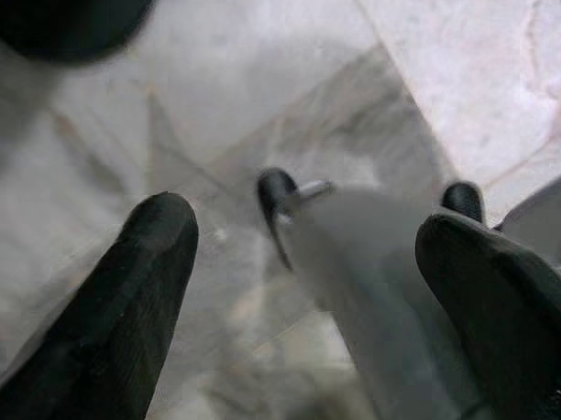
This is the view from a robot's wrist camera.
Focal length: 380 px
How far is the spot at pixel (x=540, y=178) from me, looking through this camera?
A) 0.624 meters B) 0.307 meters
A) 0.624 meters
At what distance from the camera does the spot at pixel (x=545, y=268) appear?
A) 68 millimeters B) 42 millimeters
A) 68 millimeters
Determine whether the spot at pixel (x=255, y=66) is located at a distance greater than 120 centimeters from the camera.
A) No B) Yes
A) No
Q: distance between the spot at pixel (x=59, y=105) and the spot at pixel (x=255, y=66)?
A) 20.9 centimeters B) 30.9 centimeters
B) 30.9 centimeters
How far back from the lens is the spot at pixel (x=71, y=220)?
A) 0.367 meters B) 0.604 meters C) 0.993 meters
B) 0.604 meters
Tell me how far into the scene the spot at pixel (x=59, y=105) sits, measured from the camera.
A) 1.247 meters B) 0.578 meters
B) 0.578 meters
